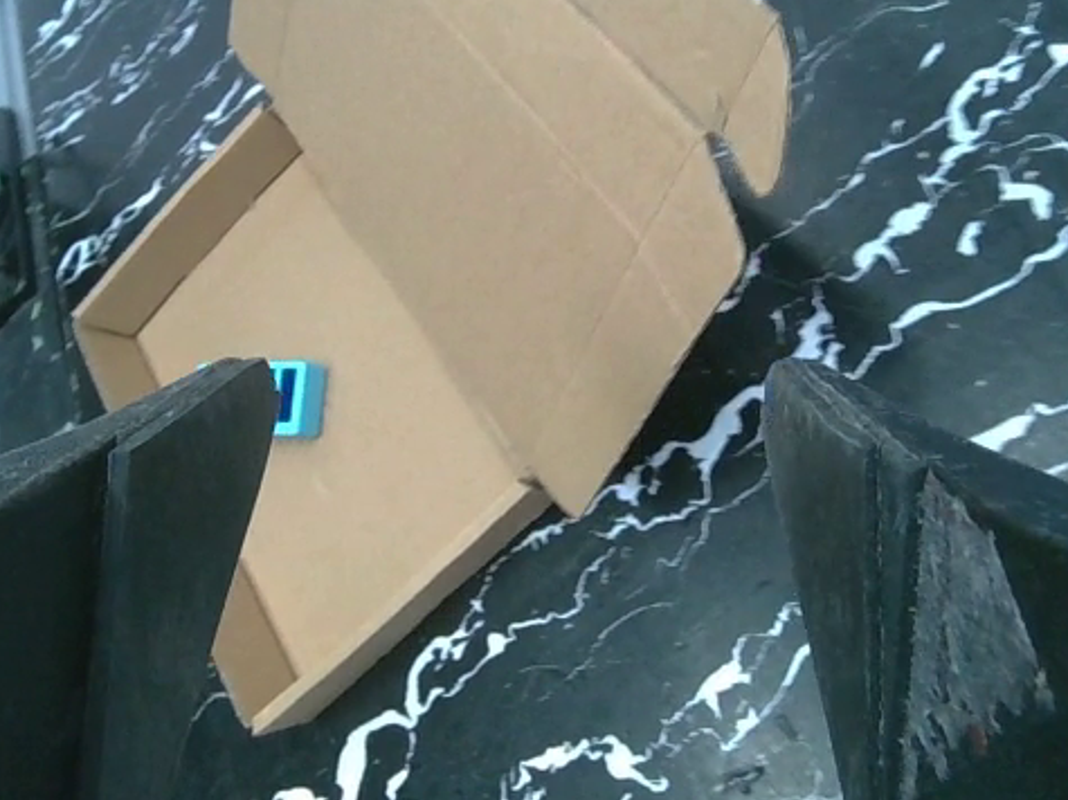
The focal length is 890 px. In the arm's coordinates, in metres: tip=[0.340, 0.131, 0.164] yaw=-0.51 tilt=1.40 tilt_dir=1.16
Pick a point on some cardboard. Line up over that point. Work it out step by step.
Cardboard: pixel (471, 214)
Going straight down, the gripper lands at: (767, 537)
Error right in the image ≈ -0.059 m
Error up in the image ≈ 0.089 m
Image right, in the arm's axes = (cos(yaw), sin(yaw)) = (cos(-0.51), sin(-0.51)) = (0.873, -0.488)
Image up, in the arm's axes = (-sin(yaw), cos(yaw)) = (0.488, 0.873)
Move = error right × image right + error up × image up = -0.059 × (0.873, -0.488) + 0.089 × (0.488, 0.873) = (-0.008, 0.106) m
Target = tip + move = (0.340, 0.131) + (-0.008, 0.106) = (0.332, 0.237) m
Distance to move = √((-0.008)² + 0.106²) = 0.106 m
Lined up before the move (within 0.02 m)? 0.106 ≥ 0.02, so no
